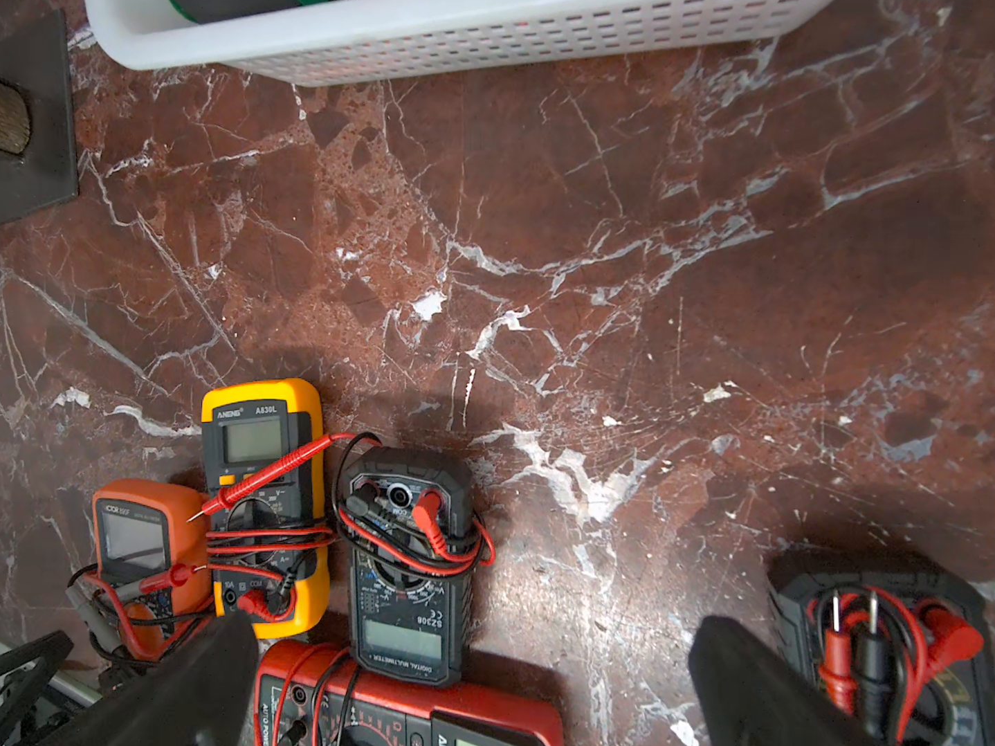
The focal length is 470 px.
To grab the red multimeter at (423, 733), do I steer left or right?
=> left
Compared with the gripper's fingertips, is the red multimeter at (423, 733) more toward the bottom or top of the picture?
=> bottom
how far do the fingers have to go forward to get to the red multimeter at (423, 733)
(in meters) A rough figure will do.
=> 0.08 meters
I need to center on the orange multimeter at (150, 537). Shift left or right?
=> left
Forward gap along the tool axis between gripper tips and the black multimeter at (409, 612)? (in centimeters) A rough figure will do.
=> 10 centimeters
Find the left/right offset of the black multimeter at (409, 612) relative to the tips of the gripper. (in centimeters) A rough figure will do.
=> 3 centimeters to the left
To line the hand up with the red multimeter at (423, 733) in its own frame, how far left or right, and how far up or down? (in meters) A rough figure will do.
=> 0.03 meters to the left, 0.19 meters down
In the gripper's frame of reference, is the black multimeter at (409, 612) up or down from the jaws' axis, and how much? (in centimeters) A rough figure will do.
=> 13 centimeters down
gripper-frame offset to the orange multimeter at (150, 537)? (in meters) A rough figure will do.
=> 0.21 meters to the left, 0.14 meters down, 0.16 meters forward
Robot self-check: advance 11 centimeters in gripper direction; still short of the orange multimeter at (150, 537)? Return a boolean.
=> true
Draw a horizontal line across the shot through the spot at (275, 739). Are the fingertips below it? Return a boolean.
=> false
